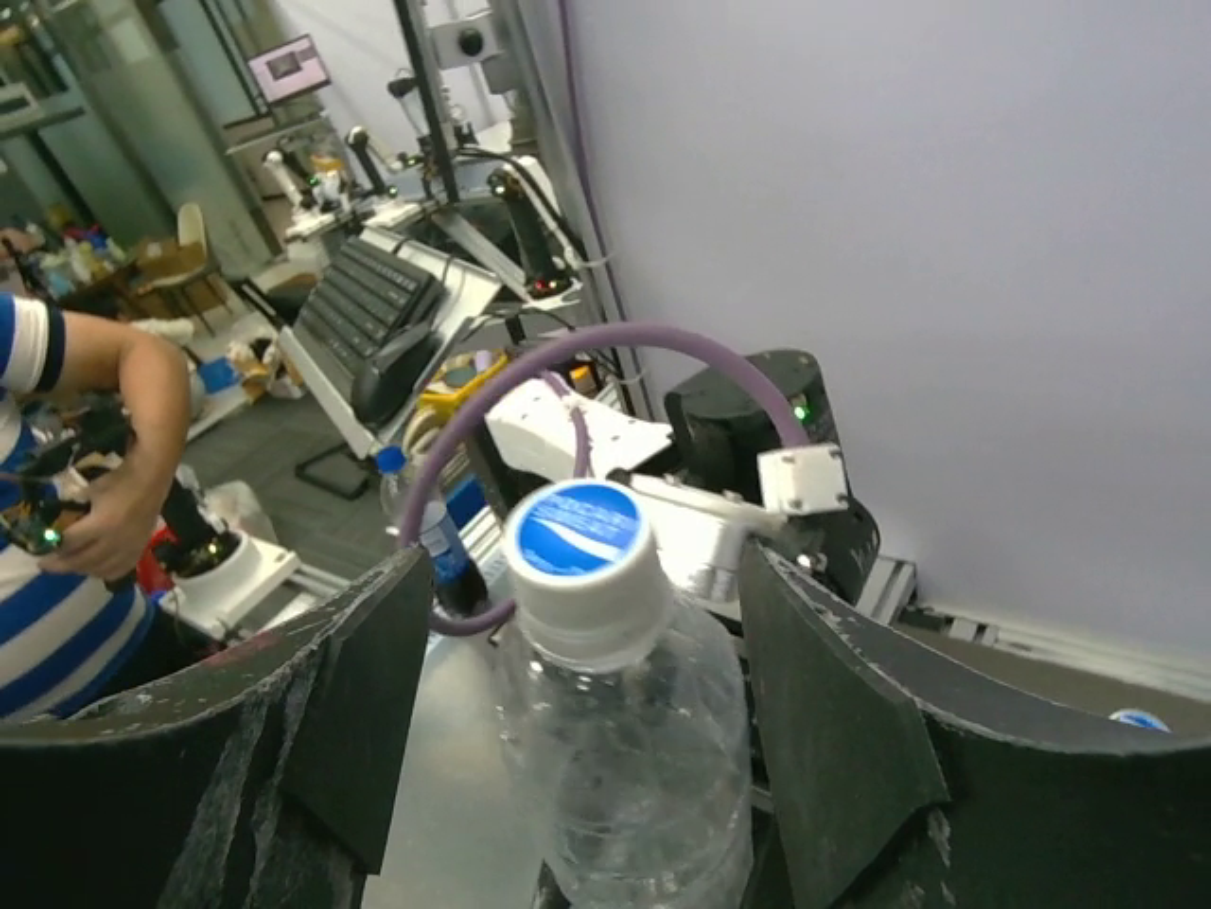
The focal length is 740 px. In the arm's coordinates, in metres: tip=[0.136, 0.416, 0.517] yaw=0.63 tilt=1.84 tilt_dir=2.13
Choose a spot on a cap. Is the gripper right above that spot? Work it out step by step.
Cap: at (591, 586)
Spot straight below the gripper: (586, 561)
Offset right in the picture ~ 0.003 m
Offset up in the picture ~ -0.015 m
Picture right, in the arm's axes = (cos(yaw), sin(yaw)) = (cos(0.63), sin(0.63)) = (0.808, 0.589)
Picture up, in the arm's axes = (-sin(yaw), cos(yaw)) = (-0.589, 0.808)
Move = offset right * picture right + offset up * picture up = 0.003 * (0.808, 0.589) + (-0.015) * (-0.589, 0.808) = (0.011, -0.010) m
Target = tip + move = (0.136, 0.416) + (0.011, -0.010) = (0.147, 0.406) m
Distance to move = sqrt(0.011**2 + (-0.010)**2) = 0.015 m
Lined up (within 0.02 m)? 0.015 < 0.02, so yes
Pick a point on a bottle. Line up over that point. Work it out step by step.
Bottle: at (619, 682)
Spot straight below the gripper: (586, 561)
Offset right in the picture ~ 0.002 m
Offset up in the picture ~ -0.016 m
Picture right, in the arm's axes = (cos(yaw), sin(yaw)) = (cos(0.63), sin(0.63)) = (0.808, 0.589)
Picture up, in the arm's axes = (-sin(yaw), cos(yaw)) = (-0.589, 0.808)
Move = offset right * picture right + offset up * picture up = 0.002 * (0.808, 0.589) + (-0.016) * (-0.589, 0.808) = (0.011, -0.012) m
Target = tip + move = (0.136, 0.416) + (0.011, -0.012) = (0.147, 0.404) m
Distance to move = sqrt(0.011**2 + (-0.012)**2) = 0.016 m
Lined up to begin with (within 0.02 m)? 0.016 < 0.02, so yes
